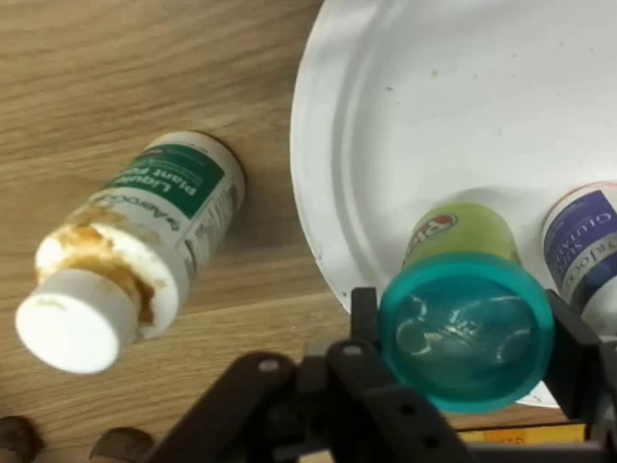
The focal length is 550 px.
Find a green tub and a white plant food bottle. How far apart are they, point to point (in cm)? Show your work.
Green tub: at (464, 236), depth ≈ 16.0 cm
White plant food bottle: at (166, 191), depth ≈ 16.9 cm
Gap across the image ≈ 9.1 cm
Depth gap = 16.9 − 16.0 = 0.9 cm
Distance = √(gap across the image² + depth gap²) = √(9.1² + 0.9²) = 9.1 cm
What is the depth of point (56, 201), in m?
0.233
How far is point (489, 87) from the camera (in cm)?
18.9
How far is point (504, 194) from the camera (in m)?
0.210
